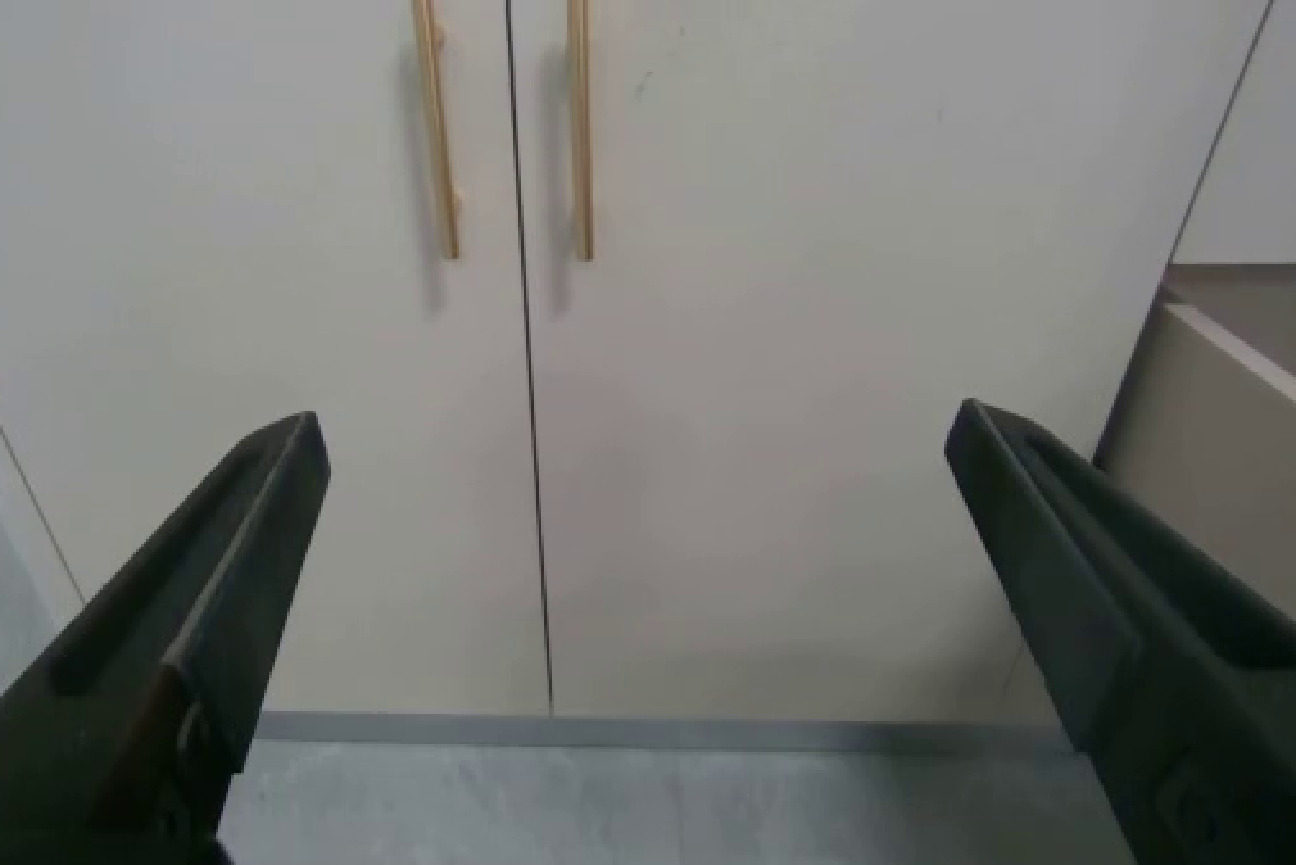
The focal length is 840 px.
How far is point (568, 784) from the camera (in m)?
0.868
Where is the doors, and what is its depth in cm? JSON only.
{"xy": [789, 309], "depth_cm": 54.7}
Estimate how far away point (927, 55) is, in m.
0.455
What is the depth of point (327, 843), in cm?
82.6
